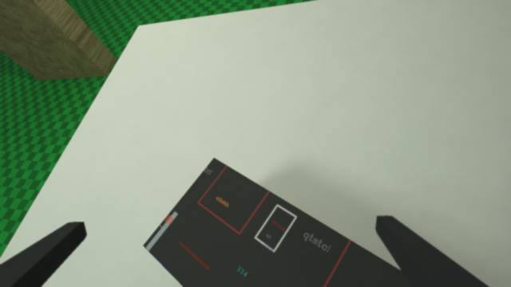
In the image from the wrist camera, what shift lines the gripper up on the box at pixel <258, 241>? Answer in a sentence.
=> The lateral and vertical move bringing the gripper in line with the box is 1.0cm right and 4.0cm down.
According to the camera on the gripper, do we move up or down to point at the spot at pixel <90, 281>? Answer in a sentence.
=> As shown by the wrist cam, the gripper reaches the spot at pixel <90, 281> in aim by moving down.
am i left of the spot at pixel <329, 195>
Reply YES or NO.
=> YES
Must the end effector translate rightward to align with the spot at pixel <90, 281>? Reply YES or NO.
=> NO
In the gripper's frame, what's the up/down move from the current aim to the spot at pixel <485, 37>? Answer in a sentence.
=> In the gripper frame, the vertical correction needed to align with the spot at pixel <485, 37> is 6.8cm up.
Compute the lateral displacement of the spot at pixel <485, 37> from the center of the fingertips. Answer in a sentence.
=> The left-right offset of the spot at pixel <485, 37> with respect to the end effector is 21.1cm right.
